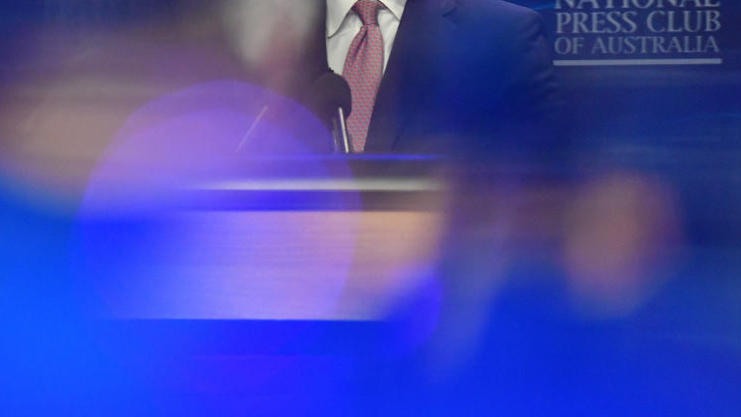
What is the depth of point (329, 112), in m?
8.56
